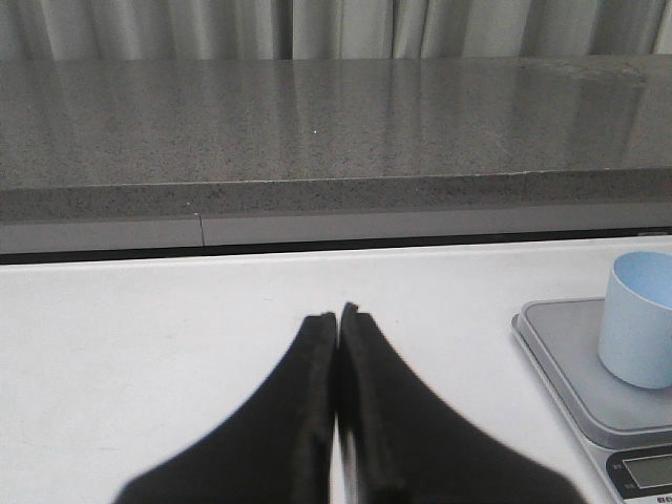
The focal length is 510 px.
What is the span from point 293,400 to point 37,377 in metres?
0.45

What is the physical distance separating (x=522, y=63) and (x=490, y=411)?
86.7 centimetres

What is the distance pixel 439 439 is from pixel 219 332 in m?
0.45

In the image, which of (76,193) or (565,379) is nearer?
(565,379)

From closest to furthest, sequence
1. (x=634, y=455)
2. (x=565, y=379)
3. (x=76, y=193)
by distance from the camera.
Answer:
(x=634, y=455) → (x=565, y=379) → (x=76, y=193)

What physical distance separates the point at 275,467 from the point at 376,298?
48.1cm

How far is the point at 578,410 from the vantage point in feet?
1.24

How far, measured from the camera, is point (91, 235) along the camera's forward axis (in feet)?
1.92

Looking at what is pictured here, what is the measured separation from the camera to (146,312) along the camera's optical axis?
51.8cm

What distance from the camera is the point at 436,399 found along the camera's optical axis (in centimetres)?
8.0

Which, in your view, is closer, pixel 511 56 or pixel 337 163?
pixel 337 163

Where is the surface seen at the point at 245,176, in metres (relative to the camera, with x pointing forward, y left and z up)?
(0.576, 0.103, 0.058)

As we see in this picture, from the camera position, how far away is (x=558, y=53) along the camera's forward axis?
3.952ft

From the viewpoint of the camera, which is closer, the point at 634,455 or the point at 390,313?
the point at 634,455

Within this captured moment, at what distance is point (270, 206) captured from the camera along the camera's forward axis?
1.906 feet

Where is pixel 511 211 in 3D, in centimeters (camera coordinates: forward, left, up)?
(62.1, -21.0, 2.1)

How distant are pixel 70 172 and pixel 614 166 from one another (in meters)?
0.62

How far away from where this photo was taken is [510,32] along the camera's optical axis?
1.15 m

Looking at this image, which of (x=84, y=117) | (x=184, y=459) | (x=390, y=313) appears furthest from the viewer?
(x=84, y=117)

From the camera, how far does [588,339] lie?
1.414 ft

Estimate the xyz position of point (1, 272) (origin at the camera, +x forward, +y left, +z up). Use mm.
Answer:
(575, 372, -49)

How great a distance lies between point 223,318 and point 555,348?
30.4cm

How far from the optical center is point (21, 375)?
1.454ft
